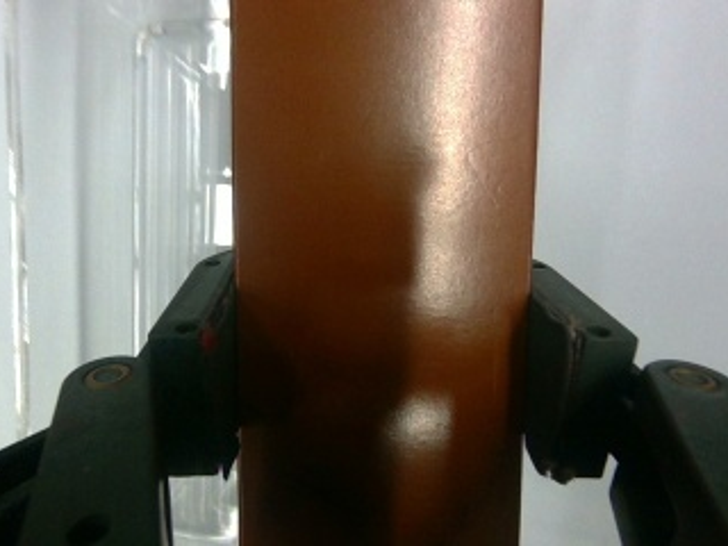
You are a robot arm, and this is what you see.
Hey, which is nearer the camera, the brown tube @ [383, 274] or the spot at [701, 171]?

Pretty sure it's the brown tube @ [383, 274].

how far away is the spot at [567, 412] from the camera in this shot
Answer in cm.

Roughly 7.8 centimeters.

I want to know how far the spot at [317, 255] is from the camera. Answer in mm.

83 millimeters, roughly.

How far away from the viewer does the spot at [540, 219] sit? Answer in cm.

Looks like 22.3 centimeters.

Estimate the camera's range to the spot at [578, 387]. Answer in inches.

Close to 3.0 inches.

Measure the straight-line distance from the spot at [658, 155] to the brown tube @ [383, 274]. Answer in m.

Close to 0.185 meters.

